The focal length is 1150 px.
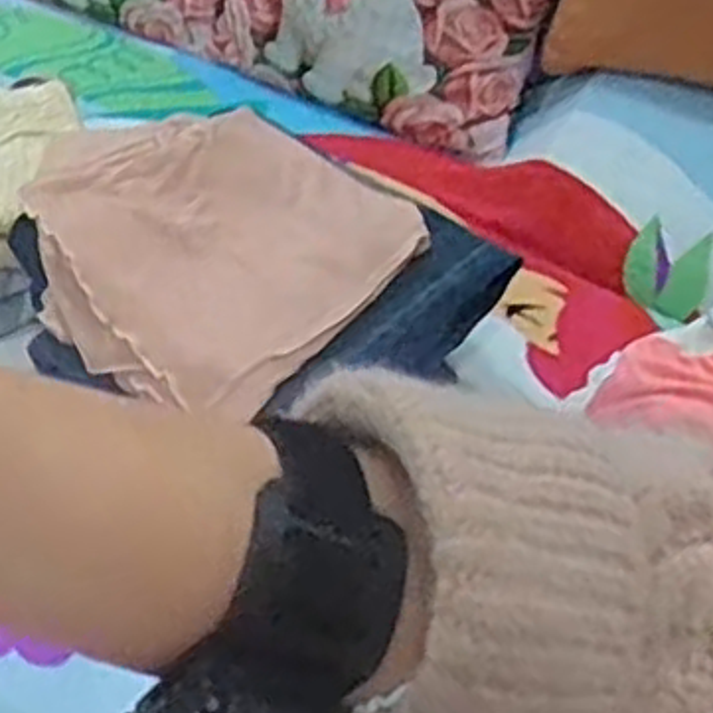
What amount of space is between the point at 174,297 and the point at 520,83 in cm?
49.6

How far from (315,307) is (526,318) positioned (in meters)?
0.259

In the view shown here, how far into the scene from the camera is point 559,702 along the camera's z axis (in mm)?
240

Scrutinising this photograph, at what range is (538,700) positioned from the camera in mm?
236

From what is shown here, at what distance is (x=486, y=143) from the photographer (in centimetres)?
109.2

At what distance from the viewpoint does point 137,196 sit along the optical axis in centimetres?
76.7

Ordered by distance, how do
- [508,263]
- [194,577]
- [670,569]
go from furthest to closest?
[508,263] > [670,569] > [194,577]

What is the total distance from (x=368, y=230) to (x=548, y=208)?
261 mm

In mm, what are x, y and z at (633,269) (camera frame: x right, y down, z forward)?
(225, -72, 964)

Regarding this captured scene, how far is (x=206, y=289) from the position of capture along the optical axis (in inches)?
28.65

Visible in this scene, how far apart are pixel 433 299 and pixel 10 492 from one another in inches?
22.58

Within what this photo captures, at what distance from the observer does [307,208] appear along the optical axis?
2.588ft

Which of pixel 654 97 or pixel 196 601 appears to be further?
pixel 654 97

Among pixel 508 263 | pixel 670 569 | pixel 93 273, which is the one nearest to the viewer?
pixel 670 569

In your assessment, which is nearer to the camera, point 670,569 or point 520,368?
point 670,569

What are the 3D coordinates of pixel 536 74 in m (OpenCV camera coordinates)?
(0.167, -0.263, 1.074)

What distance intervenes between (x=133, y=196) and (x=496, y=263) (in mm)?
253

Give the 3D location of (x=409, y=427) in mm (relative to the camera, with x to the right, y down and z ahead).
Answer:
(11, 15, 248)

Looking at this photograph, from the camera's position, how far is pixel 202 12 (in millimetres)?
1239

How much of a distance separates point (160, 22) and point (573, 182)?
537 mm

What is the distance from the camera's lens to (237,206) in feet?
2.547

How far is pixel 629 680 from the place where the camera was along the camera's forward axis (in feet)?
0.842

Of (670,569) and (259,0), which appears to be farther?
(259,0)
